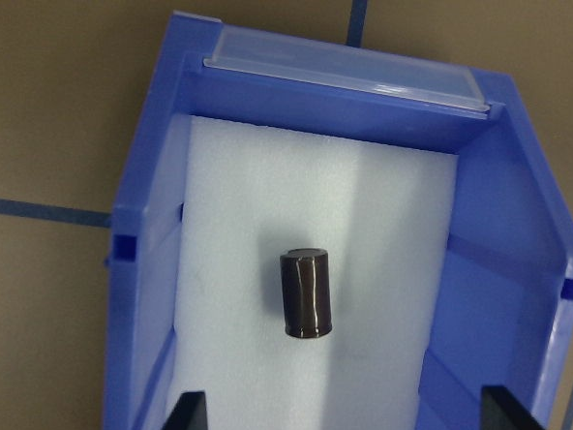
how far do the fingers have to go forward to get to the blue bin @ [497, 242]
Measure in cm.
10.3
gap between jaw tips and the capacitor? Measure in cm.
11.7
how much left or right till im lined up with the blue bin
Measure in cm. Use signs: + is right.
9.8
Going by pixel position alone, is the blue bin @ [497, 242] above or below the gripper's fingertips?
above
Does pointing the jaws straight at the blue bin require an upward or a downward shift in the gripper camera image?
up
